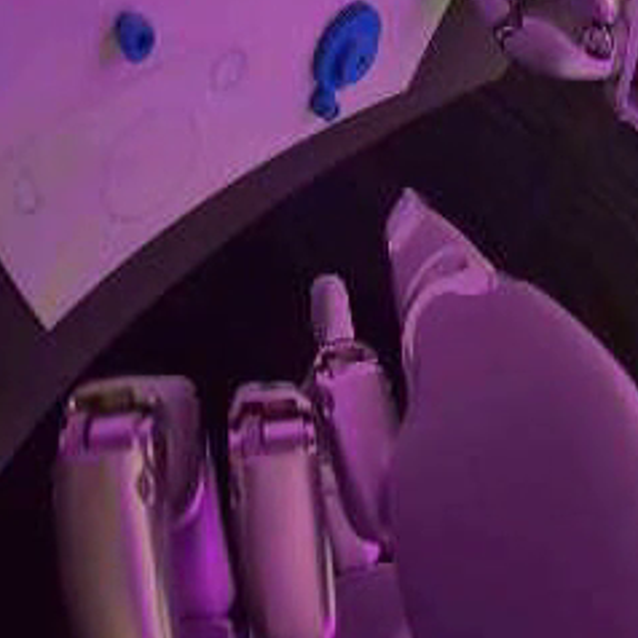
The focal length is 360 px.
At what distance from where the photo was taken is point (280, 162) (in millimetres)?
325

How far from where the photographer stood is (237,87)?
212 mm

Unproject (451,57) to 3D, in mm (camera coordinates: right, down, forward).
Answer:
(159, -287, 418)

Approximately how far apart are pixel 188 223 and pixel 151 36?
17.0 centimetres

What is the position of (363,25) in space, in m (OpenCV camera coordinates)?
(0.021, -0.169, 0.230)

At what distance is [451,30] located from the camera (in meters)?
0.36

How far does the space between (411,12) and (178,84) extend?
0.22 meters

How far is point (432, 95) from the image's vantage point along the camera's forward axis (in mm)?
477

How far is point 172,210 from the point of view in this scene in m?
0.25

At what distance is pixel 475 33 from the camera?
15.93 inches

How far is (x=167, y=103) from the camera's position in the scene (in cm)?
18.0

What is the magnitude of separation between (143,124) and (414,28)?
25.7 centimetres

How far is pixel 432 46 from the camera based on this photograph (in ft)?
1.18

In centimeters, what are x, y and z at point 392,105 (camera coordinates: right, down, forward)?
(8.0, -21.3, 41.5)

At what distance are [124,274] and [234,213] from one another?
0.362ft

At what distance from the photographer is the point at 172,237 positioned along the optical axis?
0.28 metres
